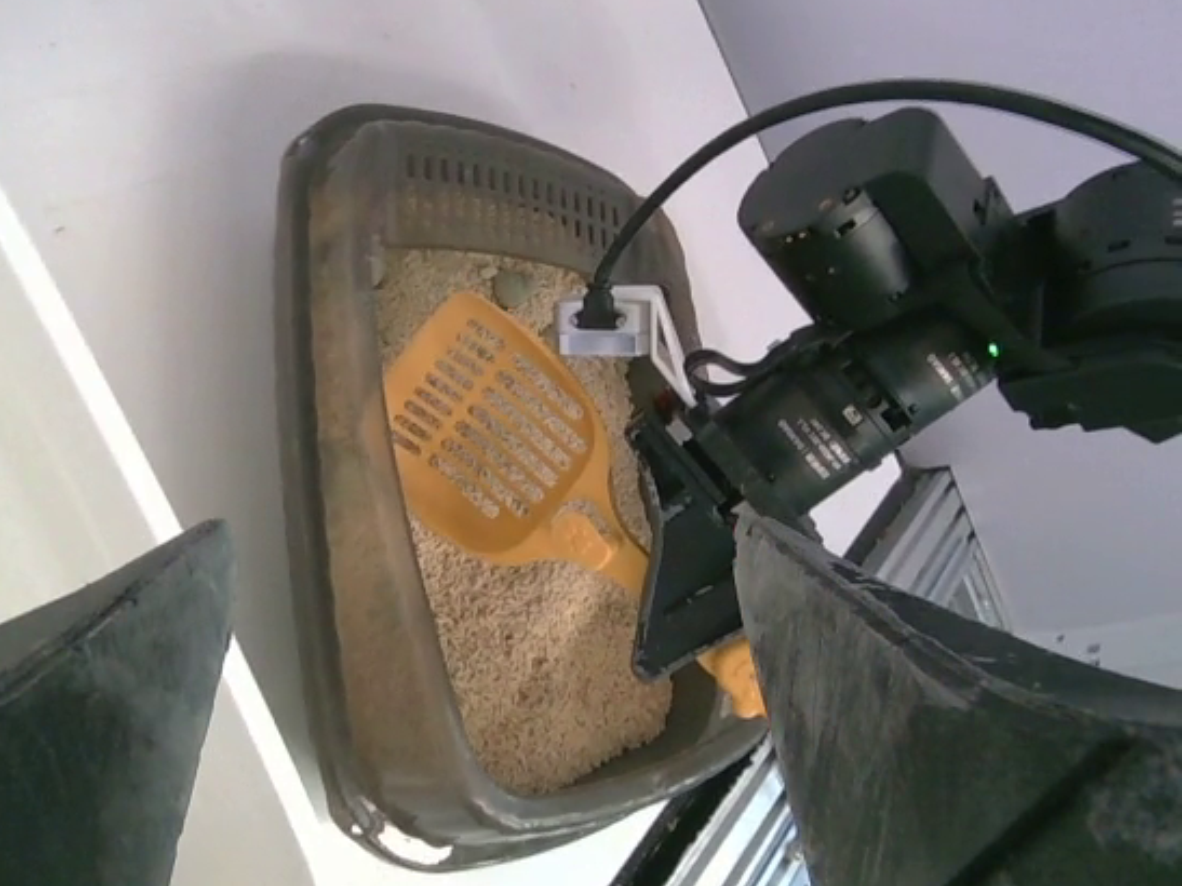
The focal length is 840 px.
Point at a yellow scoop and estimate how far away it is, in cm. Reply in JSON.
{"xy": [502, 452], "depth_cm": 38.9}
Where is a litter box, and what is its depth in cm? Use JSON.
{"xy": [377, 178], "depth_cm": 38.1}
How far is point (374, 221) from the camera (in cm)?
37.3
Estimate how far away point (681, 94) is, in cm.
68.0
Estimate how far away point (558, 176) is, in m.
0.464
